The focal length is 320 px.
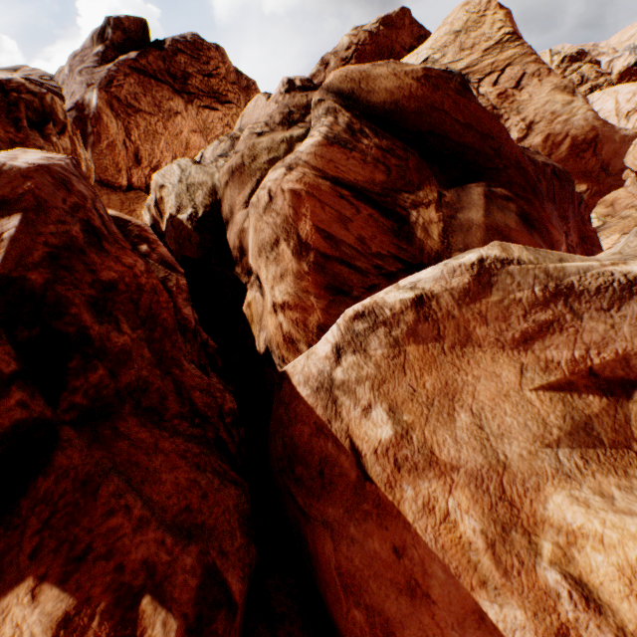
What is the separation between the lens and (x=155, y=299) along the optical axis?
489cm

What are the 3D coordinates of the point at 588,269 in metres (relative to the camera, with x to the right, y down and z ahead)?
(2.93, -0.53, 3.45)

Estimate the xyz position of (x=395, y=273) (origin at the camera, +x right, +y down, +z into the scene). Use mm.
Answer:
(1749, -1027, 7223)

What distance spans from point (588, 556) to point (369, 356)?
2.92 meters

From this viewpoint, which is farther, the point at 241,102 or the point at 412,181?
the point at 241,102

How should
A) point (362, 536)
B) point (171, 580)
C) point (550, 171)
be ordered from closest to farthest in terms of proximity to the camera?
point (171, 580), point (362, 536), point (550, 171)

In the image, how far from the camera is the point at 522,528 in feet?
11.0

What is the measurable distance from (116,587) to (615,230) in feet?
94.2

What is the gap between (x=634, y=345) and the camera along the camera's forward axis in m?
3.28

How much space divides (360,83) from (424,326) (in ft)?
27.4

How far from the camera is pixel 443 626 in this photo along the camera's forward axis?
3.48 metres

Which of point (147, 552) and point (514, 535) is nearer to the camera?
point (147, 552)

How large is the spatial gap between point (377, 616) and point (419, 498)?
1418mm

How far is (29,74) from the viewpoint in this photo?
3041 centimetres

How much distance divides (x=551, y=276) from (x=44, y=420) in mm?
5310

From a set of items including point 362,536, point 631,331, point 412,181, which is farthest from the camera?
point 412,181

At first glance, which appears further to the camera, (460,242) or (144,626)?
(460,242)

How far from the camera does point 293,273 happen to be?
6652 mm

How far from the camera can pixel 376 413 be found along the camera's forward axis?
4.01m

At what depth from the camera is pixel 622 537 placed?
9.99 ft

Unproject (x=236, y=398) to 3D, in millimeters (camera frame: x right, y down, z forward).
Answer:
(-2181, 2128, 8461)

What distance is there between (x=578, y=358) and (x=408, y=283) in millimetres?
2115

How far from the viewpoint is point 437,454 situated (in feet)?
12.1
